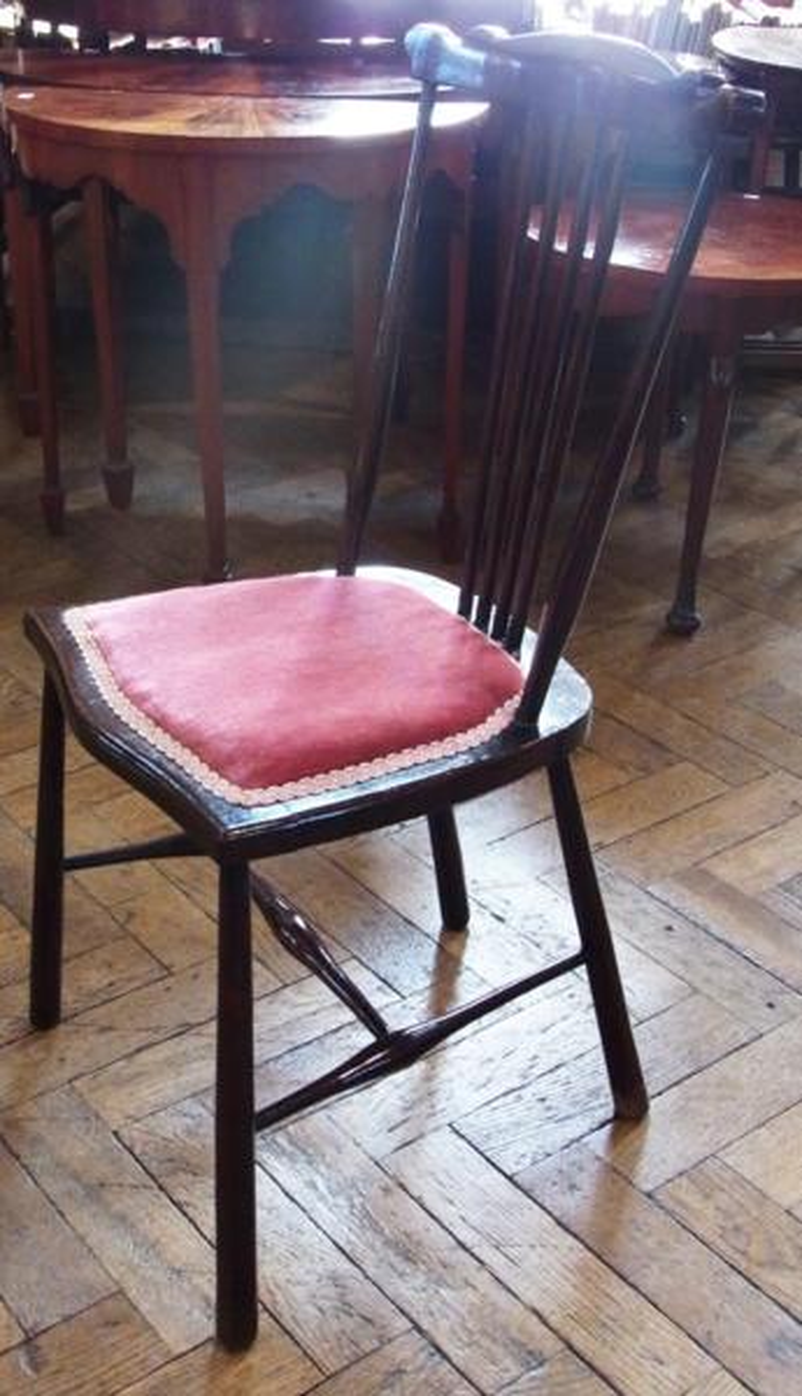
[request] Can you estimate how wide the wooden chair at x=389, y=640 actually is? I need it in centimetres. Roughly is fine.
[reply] 44 cm, roughly.
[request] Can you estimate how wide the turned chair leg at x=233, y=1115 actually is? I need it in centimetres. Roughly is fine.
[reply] 3 cm, roughly.
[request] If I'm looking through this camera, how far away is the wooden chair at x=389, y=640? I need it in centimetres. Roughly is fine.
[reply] Looks like 198 cm.
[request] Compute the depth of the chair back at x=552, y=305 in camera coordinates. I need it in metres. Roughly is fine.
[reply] It's about 2.00 m away.
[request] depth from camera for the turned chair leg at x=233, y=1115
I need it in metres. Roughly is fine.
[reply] Estimated at 1.83 m.
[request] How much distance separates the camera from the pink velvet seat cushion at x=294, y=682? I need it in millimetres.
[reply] Somewhere near 1900 mm.
